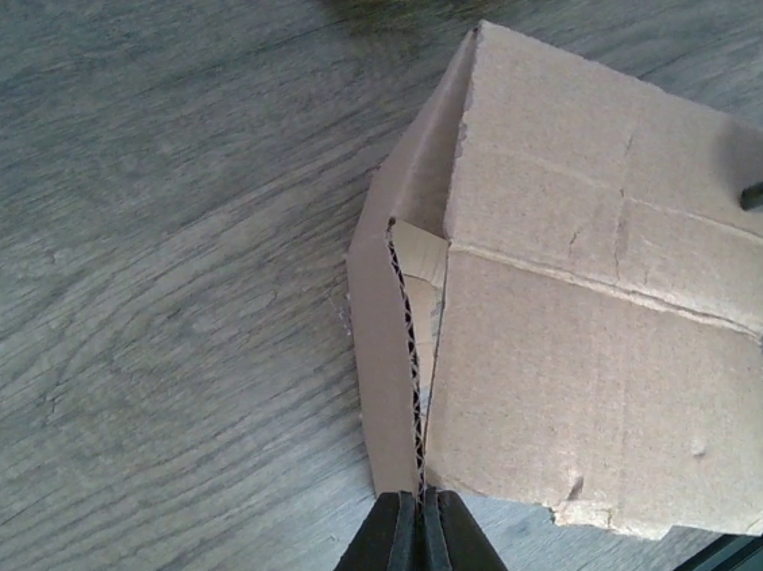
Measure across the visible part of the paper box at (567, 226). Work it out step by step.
Real span ≈ 10.1 cm
Endpoints: (553, 510), (576, 55)
Apparent span = √((576 - 553)² + (510 - 55)²) = 456 px
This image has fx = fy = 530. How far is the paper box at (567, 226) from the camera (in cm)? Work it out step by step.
Depth = focal length · real span / apparent span = 530 · 10.1 / 456 = 11.7 cm
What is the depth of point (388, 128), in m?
0.296
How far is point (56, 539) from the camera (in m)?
0.272
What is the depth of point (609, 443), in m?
0.108
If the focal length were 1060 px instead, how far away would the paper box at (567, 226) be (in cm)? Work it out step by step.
Depth = focal length · real span / apparent span = 1060 · 10.1 / 456 = 23.5 cm
